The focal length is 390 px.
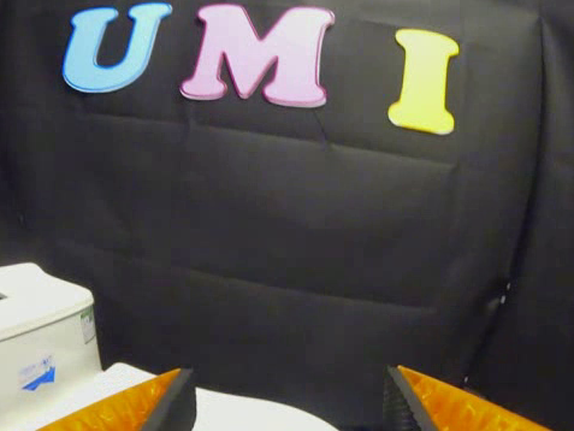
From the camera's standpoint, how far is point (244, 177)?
98.7cm

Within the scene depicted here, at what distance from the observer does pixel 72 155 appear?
102.5cm

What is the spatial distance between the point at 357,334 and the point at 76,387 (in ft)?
2.363

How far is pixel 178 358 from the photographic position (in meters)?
1.060

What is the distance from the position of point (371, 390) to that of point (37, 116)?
1.412 meters

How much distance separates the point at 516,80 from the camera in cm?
89.2

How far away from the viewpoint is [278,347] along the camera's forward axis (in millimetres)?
1021

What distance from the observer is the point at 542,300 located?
32.44 inches

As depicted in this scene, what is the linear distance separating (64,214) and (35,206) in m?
0.126

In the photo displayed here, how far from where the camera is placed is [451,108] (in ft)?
3.013

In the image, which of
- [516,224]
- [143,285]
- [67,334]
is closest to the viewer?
[67,334]

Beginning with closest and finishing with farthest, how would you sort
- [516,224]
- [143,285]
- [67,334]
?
[67,334] → [516,224] → [143,285]

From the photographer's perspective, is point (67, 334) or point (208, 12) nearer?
point (67, 334)

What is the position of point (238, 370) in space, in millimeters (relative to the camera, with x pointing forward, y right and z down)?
(1041, -142, 516)

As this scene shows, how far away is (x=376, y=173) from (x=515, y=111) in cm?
46.1

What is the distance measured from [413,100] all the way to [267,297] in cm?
70.6

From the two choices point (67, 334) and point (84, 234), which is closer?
point (67, 334)

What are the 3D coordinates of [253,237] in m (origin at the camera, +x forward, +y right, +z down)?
(0.999, -0.087, 0.066)

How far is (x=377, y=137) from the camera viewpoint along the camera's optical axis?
3.096 ft

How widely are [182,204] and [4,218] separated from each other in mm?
703

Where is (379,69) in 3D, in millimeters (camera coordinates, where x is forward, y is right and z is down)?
(928, 241, -438)

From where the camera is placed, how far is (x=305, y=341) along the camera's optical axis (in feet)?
3.316

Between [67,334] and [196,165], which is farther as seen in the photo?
[196,165]
